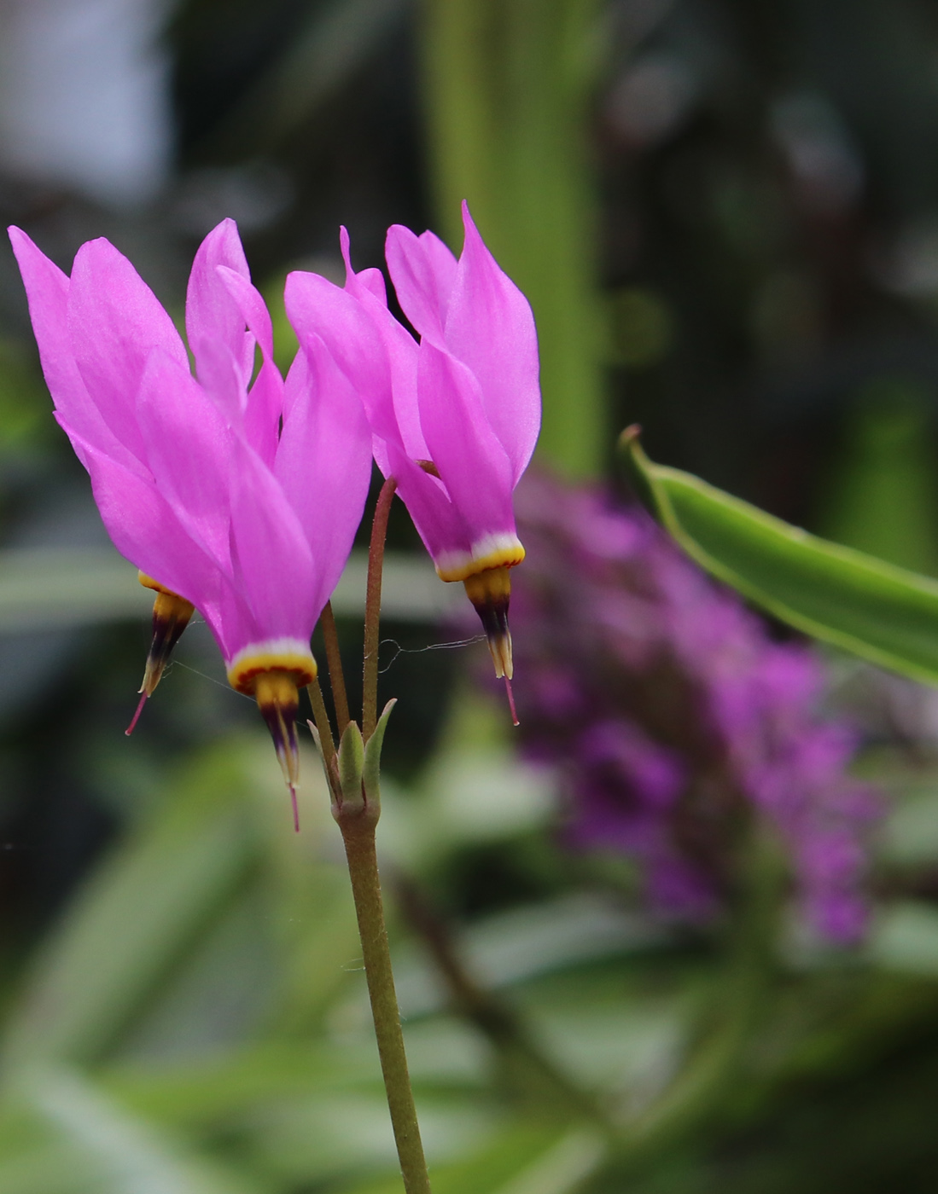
Operator: Work out how long the pink petal near (326, 465) is.
Robot: 22mm
Operator: Hey, how wide's the pink petal near (326, 465)?
Robot: 8mm
Operator: Can I get the width of the flower cluster near (296, 438)?
Robot: 45mm
Operator: depth from camera for the pink petal near (326, 465)
Robot: 145mm
Operator: depth of the slender flower stalk near (335, 668)
Robot: 140mm
